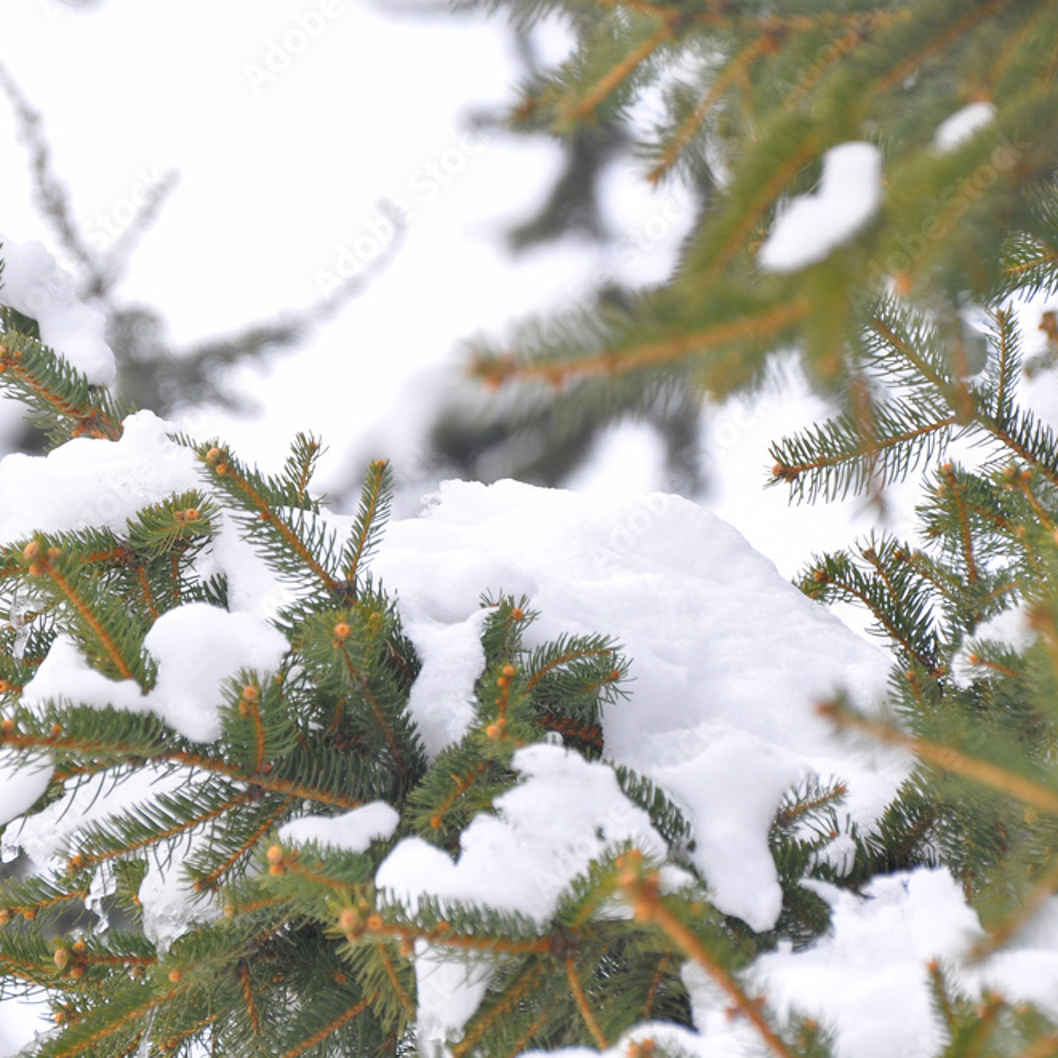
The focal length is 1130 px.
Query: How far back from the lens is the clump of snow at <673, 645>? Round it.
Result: 47cm
